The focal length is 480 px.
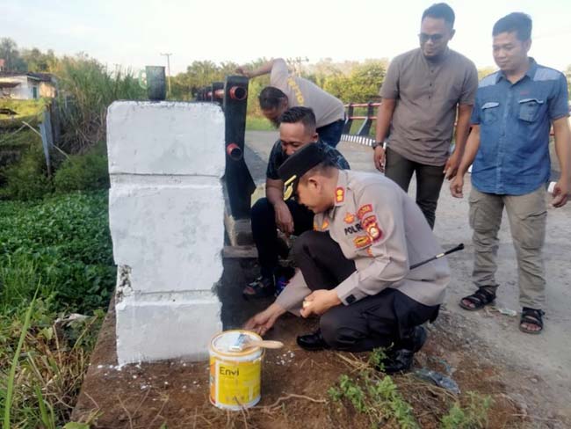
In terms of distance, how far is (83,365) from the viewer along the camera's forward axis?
241cm

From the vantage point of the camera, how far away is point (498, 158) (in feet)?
9.93

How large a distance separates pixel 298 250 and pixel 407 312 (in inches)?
24.1

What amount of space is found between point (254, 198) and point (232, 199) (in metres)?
1.19

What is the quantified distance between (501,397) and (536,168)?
1.44 meters

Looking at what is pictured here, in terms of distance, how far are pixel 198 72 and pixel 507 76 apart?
88.3 ft

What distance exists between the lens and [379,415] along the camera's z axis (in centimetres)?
184

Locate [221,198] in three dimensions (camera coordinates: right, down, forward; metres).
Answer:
(-0.26, -0.07, 2.00)

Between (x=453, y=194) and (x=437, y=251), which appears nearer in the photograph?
(x=437, y=251)

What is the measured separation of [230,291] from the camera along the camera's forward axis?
9.98 feet

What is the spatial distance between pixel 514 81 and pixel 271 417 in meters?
2.40

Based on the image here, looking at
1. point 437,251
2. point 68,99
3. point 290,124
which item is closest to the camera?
point 437,251

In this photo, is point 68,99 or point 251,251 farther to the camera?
point 68,99

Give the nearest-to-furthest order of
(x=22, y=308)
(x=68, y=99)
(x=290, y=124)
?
(x=290, y=124), (x=22, y=308), (x=68, y=99)

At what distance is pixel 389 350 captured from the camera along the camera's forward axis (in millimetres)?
2283

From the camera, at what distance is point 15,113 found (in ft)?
29.3

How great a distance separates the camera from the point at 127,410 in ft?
6.05

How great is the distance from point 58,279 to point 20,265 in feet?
1.35

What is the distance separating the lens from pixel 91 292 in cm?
358

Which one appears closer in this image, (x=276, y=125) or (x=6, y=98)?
(x=276, y=125)

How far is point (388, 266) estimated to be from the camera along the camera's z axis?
2023 millimetres

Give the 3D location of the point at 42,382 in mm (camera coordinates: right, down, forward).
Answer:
(-1123, 778, 2230)

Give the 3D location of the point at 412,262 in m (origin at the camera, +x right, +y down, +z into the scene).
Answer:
(0.58, 0.22, 2.20)
